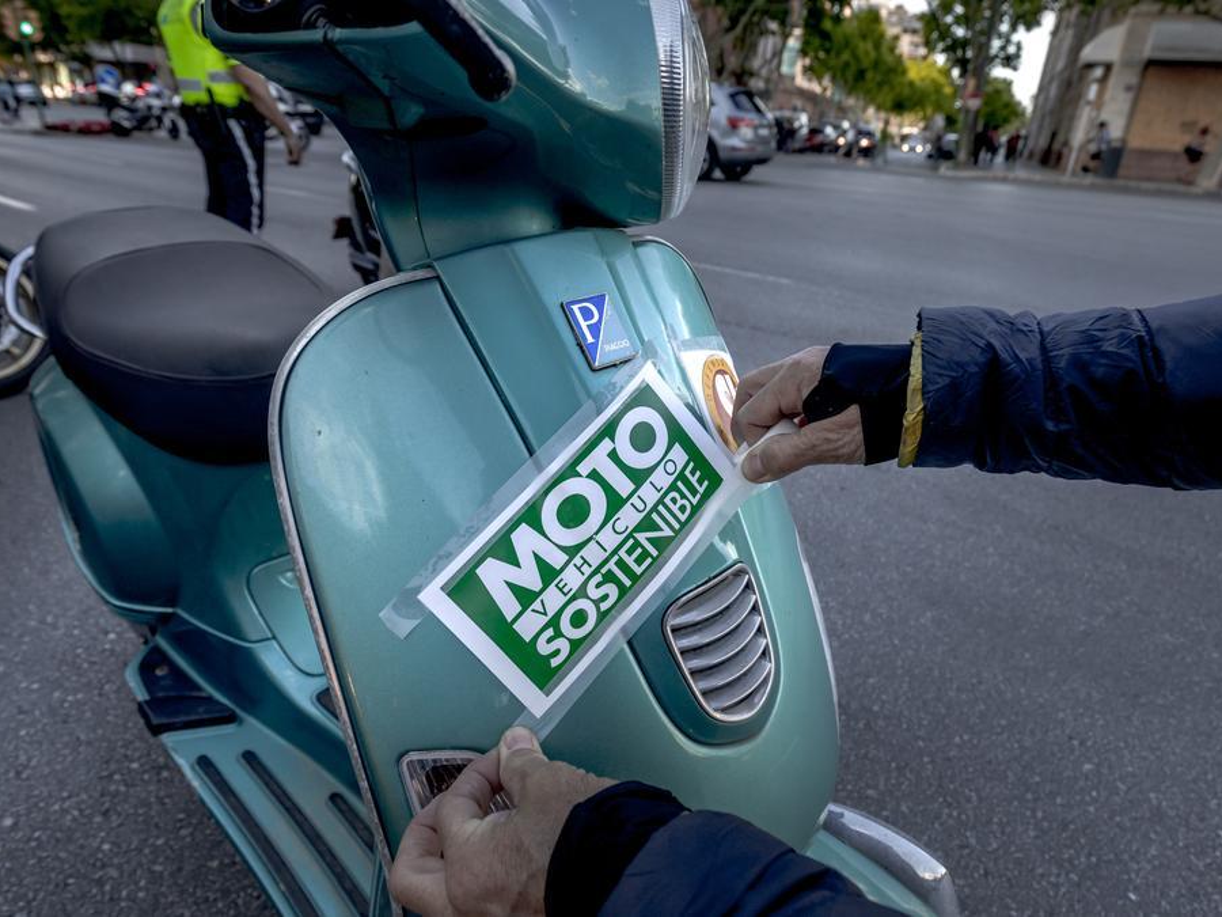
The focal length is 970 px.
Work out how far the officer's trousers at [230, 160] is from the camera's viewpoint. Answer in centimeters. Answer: 335.8 centimetres
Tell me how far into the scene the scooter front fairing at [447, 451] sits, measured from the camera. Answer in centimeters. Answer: 78.9 centimetres
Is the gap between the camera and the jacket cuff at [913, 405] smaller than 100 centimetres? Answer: yes
